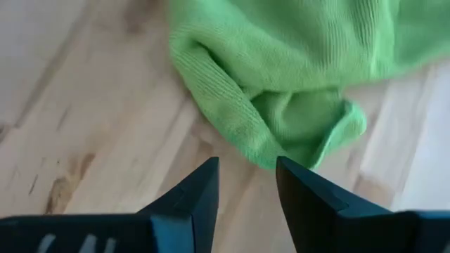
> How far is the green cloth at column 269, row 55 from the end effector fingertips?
The green cloth is 3.0 inches away.
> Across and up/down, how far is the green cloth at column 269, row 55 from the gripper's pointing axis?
It's 0.7 inches to the right and 1.9 inches up.
